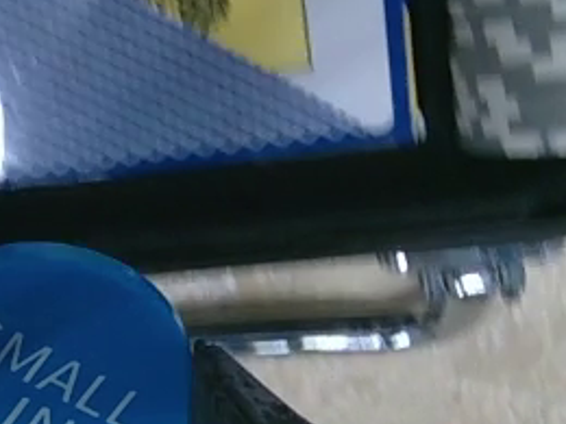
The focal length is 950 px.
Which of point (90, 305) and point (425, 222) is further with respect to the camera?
point (425, 222)

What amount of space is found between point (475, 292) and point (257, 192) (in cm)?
4.9

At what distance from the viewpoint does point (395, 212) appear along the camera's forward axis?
0.189 meters

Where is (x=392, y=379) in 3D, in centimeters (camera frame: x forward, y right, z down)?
(24.8, 2.6, 4.2)

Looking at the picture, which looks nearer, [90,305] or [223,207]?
[90,305]

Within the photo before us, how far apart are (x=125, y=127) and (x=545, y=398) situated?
12.5 cm

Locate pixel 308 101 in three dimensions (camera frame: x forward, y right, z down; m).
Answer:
(0.195, 0.004, -0.022)

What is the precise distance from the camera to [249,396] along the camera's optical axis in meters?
0.117

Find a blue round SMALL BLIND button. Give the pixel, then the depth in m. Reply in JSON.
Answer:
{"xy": [35, 375], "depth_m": 0.139}

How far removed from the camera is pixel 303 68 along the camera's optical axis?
0.192 meters

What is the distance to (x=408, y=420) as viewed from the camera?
252mm

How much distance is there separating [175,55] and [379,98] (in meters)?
0.041

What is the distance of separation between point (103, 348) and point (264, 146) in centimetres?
7.0

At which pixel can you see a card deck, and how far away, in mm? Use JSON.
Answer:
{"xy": [166, 11], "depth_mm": 188}

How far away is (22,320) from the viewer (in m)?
0.137

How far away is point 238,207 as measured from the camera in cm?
19.2

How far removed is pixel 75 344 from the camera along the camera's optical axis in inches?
5.49

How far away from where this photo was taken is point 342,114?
196mm
